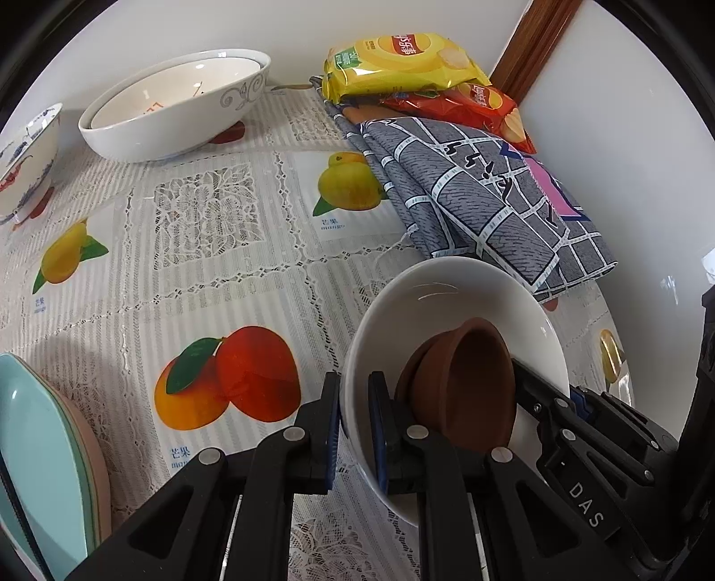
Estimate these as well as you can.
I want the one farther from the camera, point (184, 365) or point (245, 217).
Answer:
point (245, 217)
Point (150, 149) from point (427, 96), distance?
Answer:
roughly 29.2 cm
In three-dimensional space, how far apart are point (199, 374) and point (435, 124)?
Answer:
roughly 26.6 cm
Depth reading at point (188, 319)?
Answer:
roughly 13.7 cm
